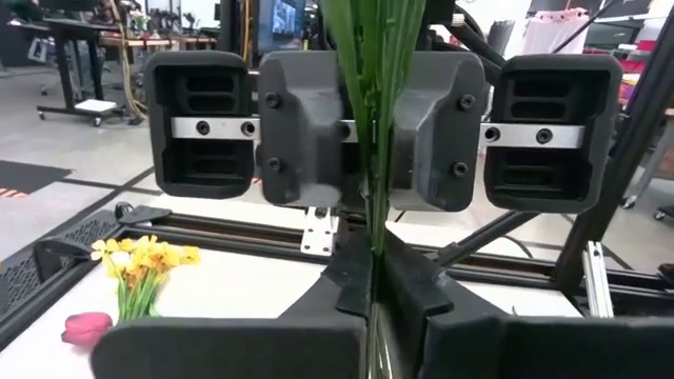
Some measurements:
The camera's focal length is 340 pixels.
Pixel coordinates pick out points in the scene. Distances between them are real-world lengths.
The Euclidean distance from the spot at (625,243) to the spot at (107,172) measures 164 inches.
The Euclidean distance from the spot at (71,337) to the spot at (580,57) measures 19 inches.
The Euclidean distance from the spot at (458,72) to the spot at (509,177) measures 2 inches.
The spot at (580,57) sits 5 inches from the camera.
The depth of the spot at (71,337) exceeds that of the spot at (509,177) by 8 inches.
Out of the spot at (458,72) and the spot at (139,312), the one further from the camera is the spot at (139,312).
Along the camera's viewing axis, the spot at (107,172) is 107 inches out.
